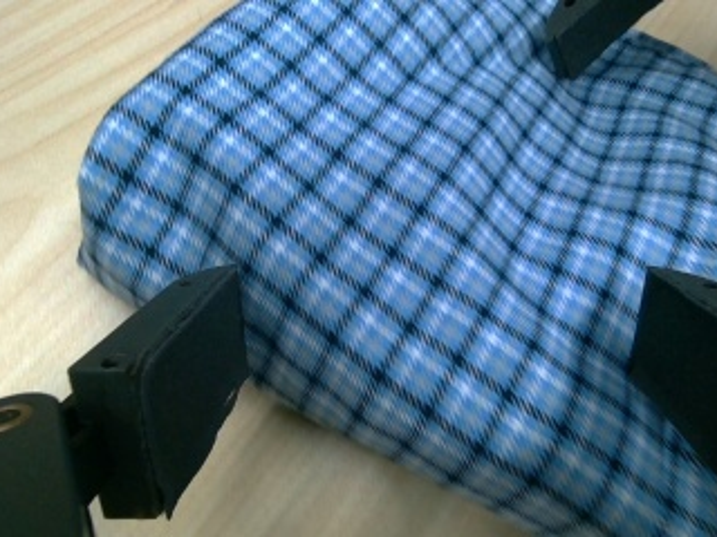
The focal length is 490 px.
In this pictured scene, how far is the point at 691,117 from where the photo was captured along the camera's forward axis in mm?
124

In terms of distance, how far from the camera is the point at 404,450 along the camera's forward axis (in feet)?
0.32

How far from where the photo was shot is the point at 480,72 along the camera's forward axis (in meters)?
0.12

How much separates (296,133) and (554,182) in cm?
6.3

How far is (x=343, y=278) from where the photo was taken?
95mm

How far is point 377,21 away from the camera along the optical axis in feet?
0.39

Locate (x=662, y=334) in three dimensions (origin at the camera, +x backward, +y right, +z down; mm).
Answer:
(-76, 50, 11)

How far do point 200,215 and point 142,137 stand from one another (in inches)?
0.75

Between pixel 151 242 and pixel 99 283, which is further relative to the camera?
pixel 99 283

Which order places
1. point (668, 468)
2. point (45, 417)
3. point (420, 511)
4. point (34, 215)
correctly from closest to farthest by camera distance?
point (45, 417)
point (668, 468)
point (420, 511)
point (34, 215)

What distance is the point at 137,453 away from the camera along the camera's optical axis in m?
0.06

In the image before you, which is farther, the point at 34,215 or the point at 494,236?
the point at 34,215

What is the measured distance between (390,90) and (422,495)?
0.09 m

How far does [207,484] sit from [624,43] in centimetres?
17.1

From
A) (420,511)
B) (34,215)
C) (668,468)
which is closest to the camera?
(668,468)

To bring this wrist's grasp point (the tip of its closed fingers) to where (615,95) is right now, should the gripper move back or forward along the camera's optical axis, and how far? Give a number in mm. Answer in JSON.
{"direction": "forward", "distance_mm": 22}

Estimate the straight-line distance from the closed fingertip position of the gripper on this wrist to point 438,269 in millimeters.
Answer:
17

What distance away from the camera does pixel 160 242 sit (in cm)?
10.4

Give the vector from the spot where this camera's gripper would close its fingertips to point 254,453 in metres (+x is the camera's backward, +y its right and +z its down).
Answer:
(0.000, -0.042, 0.035)

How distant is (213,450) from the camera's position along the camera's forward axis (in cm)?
11.1

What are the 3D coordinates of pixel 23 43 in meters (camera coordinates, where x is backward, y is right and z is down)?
(-0.151, -0.099, -0.067)

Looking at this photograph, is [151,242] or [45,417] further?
[151,242]

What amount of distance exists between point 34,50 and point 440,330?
0.484 ft

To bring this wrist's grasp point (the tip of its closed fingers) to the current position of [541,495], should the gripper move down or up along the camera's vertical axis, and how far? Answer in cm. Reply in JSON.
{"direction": "down", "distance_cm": 3.6}

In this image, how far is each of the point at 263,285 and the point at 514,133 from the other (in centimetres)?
7.1

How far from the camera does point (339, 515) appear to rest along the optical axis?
10.7cm

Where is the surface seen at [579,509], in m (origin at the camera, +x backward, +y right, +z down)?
(-0.086, 0.041, 0.044)
